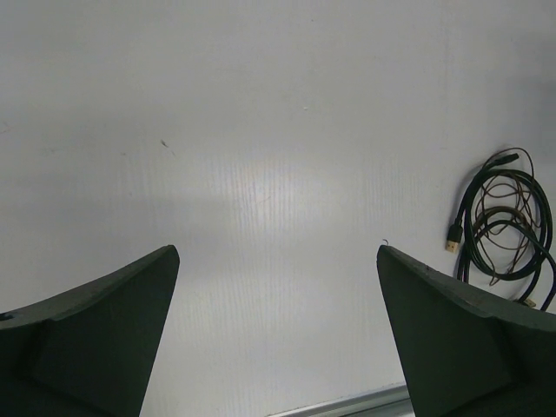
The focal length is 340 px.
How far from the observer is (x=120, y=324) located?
98mm

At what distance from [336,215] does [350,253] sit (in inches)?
1.70

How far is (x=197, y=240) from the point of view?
306 mm

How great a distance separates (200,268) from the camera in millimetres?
309

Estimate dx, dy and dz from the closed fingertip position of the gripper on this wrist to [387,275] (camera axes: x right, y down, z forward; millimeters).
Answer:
(49, 7, -15)

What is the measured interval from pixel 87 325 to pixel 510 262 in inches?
19.25

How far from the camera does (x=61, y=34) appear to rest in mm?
263

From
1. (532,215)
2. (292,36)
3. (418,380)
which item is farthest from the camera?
(532,215)

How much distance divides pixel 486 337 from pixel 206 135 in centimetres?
27.0

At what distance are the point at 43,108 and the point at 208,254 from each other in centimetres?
17.4

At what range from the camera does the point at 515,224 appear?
40.9 centimetres

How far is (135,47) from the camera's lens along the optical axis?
0.913 feet

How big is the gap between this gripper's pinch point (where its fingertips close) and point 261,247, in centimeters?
17.5

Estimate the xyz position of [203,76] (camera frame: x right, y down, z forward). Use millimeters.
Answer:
(-56, -122, 295)

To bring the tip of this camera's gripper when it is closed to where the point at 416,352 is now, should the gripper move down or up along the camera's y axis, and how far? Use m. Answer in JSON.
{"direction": "down", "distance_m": 0.026}

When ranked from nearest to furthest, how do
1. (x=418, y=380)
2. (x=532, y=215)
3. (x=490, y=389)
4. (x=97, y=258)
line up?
(x=490, y=389) → (x=418, y=380) → (x=97, y=258) → (x=532, y=215)

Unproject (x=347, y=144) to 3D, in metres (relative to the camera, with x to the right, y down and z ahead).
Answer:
(0.079, -0.072, 0.339)

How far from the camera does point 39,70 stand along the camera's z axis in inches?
10.29

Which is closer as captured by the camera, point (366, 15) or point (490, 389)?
point (490, 389)

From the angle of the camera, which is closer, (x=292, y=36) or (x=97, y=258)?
(x=97, y=258)

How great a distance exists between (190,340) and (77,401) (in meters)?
0.246

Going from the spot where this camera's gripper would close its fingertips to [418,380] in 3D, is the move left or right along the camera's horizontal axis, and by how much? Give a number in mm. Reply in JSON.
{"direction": "right", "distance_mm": 49}

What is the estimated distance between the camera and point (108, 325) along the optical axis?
9.2 centimetres

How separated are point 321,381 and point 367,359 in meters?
0.058

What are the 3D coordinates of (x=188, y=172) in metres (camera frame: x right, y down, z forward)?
(-0.071, -0.039, 0.299)

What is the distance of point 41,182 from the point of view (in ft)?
0.880

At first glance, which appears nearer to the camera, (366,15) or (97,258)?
(97,258)
